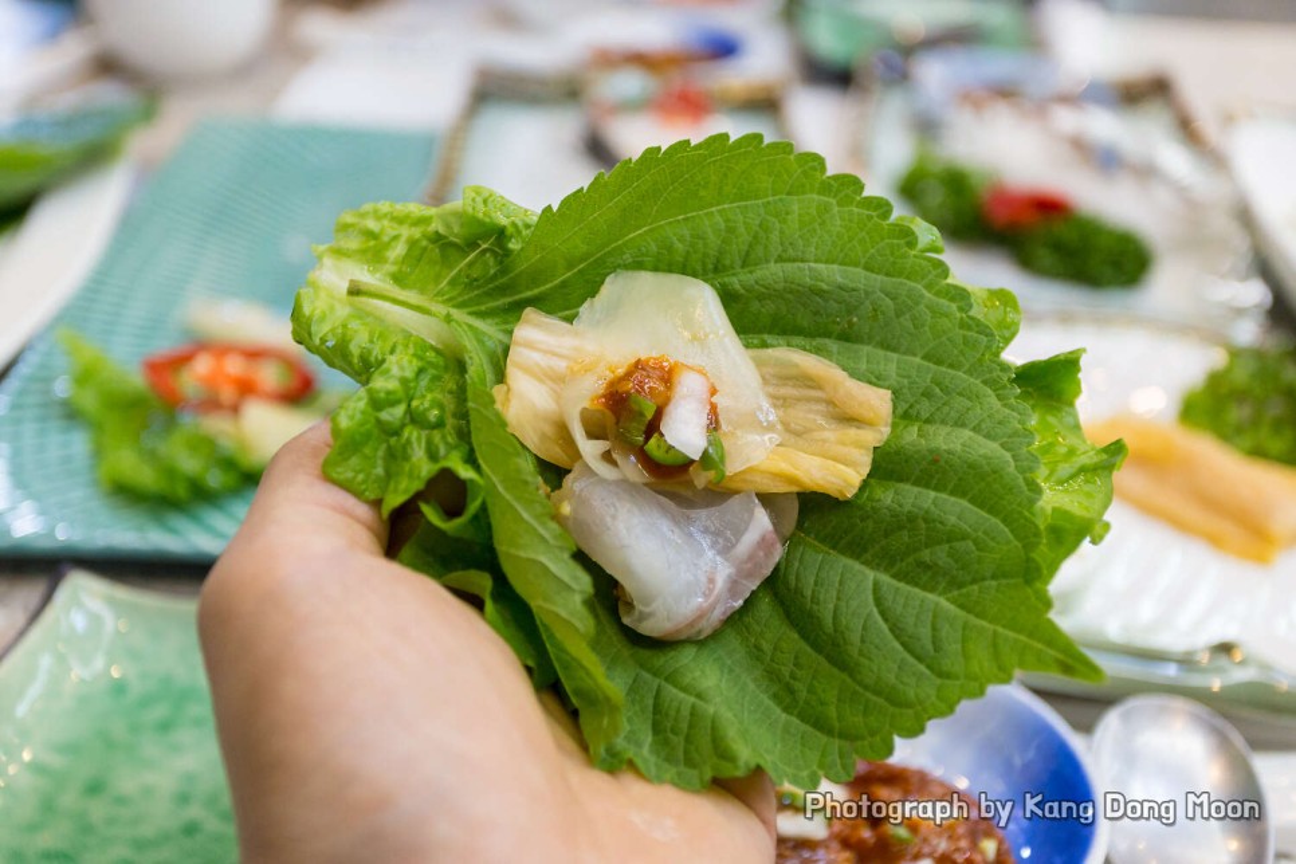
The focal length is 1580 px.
**depth from camera for the red chili pepper slice at (226, 376)
In m, please. Roughly is fine. Digits only.**
0.44

**Can you tell how far pixel (800, 680) is from the camera? In m, please. Roughly is fine. Digits only.**
0.27

**Which is nearer in depth, pixel (1173, 195) or pixel (800, 683)?**
pixel (800, 683)

